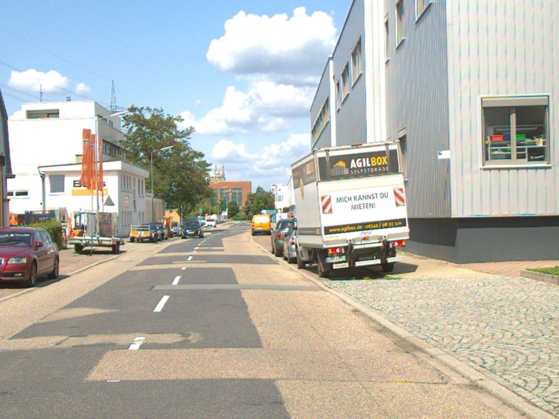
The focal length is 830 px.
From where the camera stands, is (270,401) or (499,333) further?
(499,333)

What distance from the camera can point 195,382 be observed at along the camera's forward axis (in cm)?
783

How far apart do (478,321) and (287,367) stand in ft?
14.2

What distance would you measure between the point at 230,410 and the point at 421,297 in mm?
9456

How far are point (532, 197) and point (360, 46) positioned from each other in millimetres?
17298

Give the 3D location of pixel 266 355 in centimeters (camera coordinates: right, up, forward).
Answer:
(-15, -158, 944)

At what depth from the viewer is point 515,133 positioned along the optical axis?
27.1m

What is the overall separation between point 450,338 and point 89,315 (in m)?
6.09

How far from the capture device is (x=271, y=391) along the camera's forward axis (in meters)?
7.48

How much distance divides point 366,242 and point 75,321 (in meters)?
10.1

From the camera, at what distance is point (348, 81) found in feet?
147

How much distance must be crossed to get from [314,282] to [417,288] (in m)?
4.28

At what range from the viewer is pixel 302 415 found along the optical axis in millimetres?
6647

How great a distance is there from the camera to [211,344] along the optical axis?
1025 cm

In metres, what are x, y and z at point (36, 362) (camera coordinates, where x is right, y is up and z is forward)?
(-2.69, -1.63, 9.15)

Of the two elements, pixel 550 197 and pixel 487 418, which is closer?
pixel 487 418

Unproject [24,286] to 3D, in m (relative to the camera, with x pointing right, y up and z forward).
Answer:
(-6.67, -1.92, 21.49)

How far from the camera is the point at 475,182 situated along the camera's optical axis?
23198 millimetres

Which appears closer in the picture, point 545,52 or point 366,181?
point 366,181

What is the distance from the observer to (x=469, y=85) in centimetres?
2321

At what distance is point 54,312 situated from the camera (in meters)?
14.8

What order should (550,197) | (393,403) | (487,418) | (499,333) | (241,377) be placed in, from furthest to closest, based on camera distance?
(550,197)
(499,333)
(241,377)
(393,403)
(487,418)

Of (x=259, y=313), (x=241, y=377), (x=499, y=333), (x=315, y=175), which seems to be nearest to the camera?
(x=241, y=377)
